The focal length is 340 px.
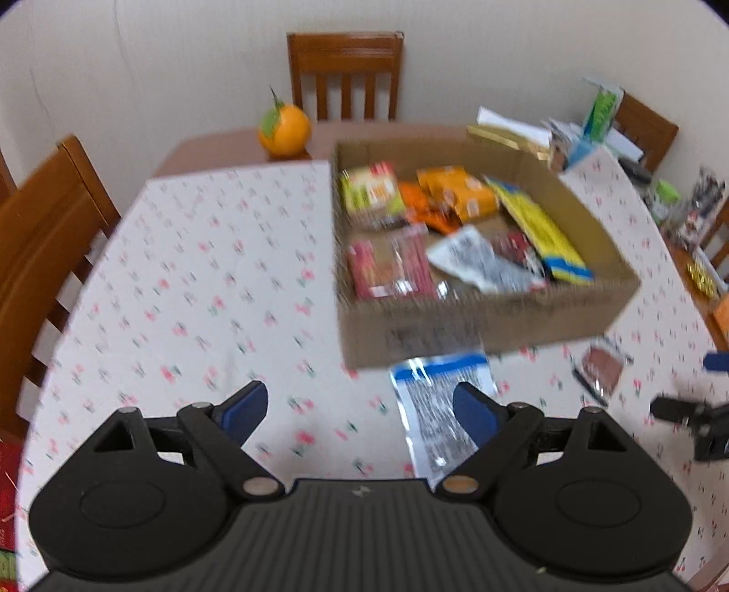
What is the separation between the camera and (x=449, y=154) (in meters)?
0.371

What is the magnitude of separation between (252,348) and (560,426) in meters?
0.227

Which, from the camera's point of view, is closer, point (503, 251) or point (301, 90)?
point (503, 251)

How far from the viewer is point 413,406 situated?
0.225m

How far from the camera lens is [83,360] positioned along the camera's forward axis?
0.237 m

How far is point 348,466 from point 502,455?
157 millimetres

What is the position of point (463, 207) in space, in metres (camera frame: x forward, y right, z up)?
(0.328, 0.106, 0.101)

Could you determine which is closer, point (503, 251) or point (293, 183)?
point (503, 251)

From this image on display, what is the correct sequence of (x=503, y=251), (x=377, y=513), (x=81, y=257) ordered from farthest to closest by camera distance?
(x=81, y=257), (x=503, y=251), (x=377, y=513)

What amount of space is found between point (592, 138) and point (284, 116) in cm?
114.0

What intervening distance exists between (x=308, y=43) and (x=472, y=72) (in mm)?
609

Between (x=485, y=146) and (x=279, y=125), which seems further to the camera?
(x=279, y=125)

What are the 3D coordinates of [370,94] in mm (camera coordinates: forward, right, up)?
(1008, 35, 733)

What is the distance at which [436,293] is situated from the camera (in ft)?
0.793

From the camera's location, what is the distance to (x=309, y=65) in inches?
35.36

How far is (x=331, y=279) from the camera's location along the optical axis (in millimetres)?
307

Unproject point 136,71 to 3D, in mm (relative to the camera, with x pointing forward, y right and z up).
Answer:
(820, -836, 874)

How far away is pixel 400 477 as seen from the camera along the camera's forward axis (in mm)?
200

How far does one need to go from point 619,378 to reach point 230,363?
0.340 metres

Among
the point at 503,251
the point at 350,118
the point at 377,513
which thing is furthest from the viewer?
the point at 350,118

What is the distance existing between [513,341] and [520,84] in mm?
1301

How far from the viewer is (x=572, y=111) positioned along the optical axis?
42.69 inches

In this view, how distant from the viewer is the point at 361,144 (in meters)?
0.351
